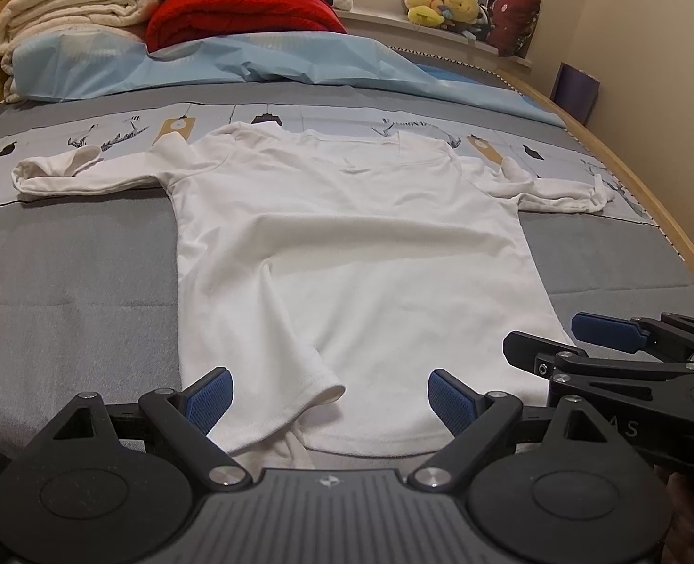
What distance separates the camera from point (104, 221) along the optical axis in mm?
398

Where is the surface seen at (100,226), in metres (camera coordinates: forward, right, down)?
(0.393, -0.338, -0.079)

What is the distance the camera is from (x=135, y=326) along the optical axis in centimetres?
32.4

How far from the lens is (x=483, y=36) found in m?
1.307

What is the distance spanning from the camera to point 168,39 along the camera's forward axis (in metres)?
0.673

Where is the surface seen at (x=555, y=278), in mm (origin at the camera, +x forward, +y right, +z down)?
(476, 323, -6)

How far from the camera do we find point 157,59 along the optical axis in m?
0.709

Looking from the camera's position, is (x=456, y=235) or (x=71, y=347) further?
(x=456, y=235)

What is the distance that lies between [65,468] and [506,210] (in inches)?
23.79

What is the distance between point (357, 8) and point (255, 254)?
1574mm

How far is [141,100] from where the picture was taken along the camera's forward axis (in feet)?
2.268

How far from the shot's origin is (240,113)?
680mm

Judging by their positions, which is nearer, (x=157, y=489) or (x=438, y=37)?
(x=157, y=489)

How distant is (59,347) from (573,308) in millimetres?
666

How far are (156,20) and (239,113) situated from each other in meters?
0.436

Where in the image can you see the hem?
(303, 379)

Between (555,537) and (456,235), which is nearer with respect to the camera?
(555,537)

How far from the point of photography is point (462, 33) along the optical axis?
1.288 meters

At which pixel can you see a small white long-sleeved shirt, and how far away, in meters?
(350,256), 0.388 meters
